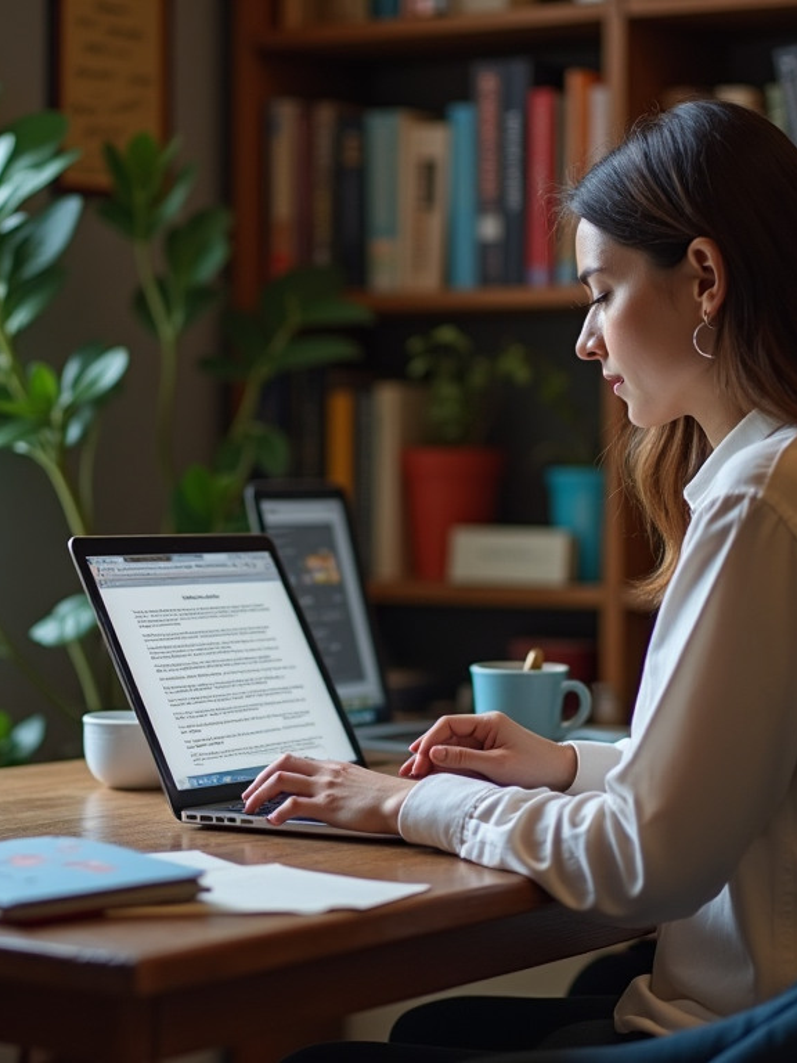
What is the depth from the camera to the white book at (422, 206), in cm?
306.4
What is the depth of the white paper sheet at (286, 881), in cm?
130.1
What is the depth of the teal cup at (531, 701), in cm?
191.2
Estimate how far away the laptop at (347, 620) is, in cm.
220.9
